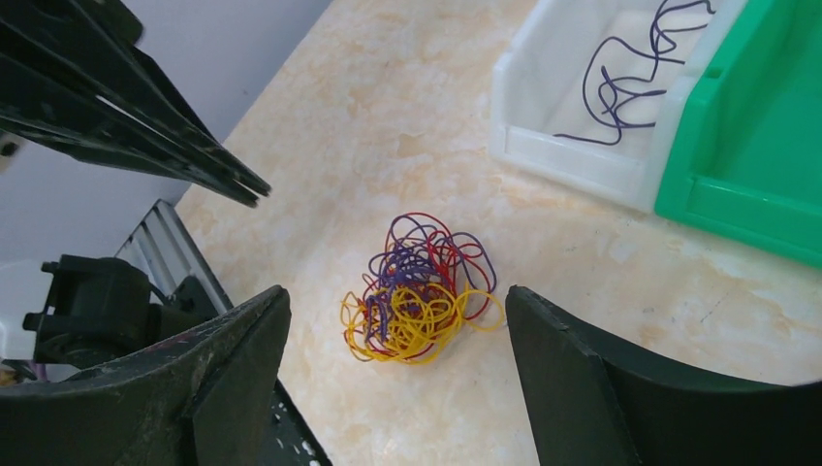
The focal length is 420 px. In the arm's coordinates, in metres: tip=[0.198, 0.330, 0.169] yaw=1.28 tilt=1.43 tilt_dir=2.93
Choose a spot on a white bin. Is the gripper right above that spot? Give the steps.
White bin: pixel (538, 109)
Spot straight below the gripper: (527, 379)
Error right in the image ≈ 0.045 m
Error up in the image ≈ 0.188 m
Image right, in the arm's axes = (cos(yaw), sin(yaw)) = (cos(1.28), sin(1.28)) = (0.287, 0.958)
Image up, in the arm's axes = (-sin(yaw), cos(yaw)) = (-0.958, 0.287)
Move = error right * image right + error up * image up = 0.045 * (0.287, 0.958) + 0.188 * (-0.958, 0.287) = (-0.167, 0.097) m
Target = tip + move = (0.198, 0.330) + (-0.167, 0.097) = (0.031, 0.427) m
Distance to move = sqrt((-0.167)^2 + 0.097^2) = 0.193 m
Lined up (within 0.02 m)? 0.193 >= 0.02, so no
